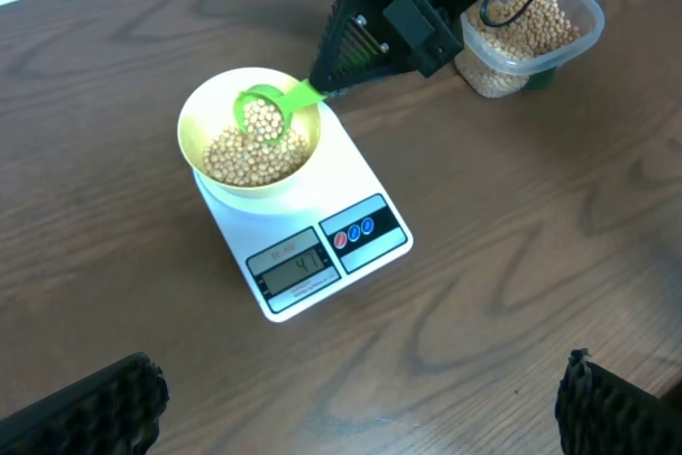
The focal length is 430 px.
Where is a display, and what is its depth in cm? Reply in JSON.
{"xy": [303, 266], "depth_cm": 37.4}
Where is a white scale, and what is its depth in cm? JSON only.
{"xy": [314, 236], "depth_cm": 38.1}
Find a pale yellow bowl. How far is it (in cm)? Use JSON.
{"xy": [207, 117], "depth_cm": 37.5}
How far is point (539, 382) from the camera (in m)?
0.37
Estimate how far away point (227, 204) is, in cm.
37.5
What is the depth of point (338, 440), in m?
0.34
